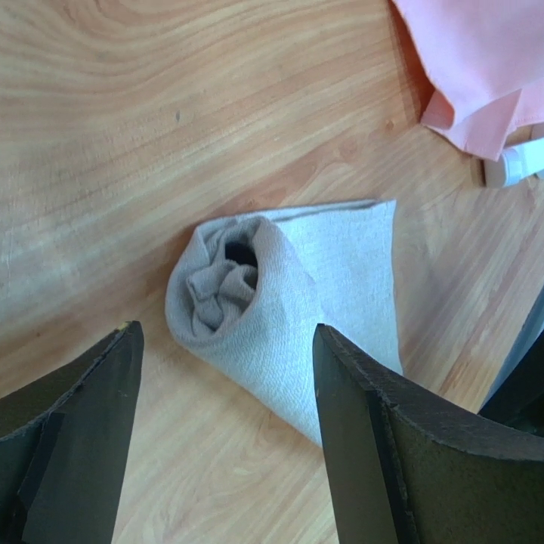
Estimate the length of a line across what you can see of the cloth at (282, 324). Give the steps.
Physical span ≈ 9.3 cm
Opposite edges: (278, 209), (286, 420)
Span in the image = √((286 - 278)² + (420 - 209)²) = 211 px
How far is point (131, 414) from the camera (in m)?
0.135
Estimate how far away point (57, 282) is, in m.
0.154
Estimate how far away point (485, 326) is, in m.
0.422
